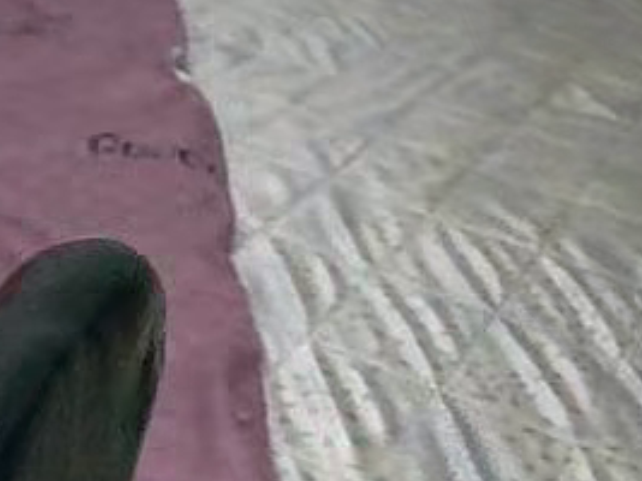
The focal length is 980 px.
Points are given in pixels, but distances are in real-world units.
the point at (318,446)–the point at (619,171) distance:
45.1 centimeters
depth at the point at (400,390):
62.1 centimeters
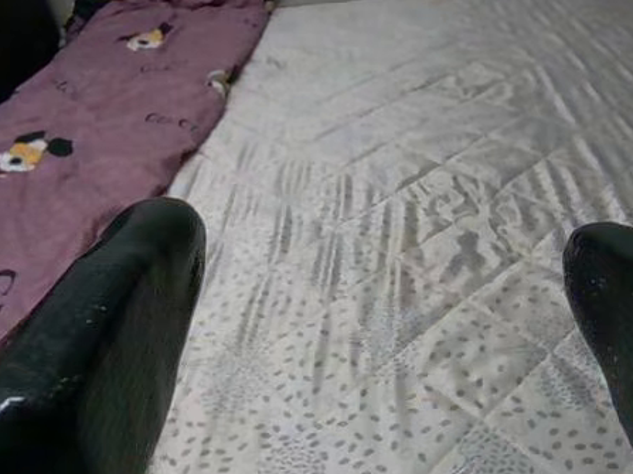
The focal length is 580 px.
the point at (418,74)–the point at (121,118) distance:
51.4 centimeters
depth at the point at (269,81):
105.8 centimeters
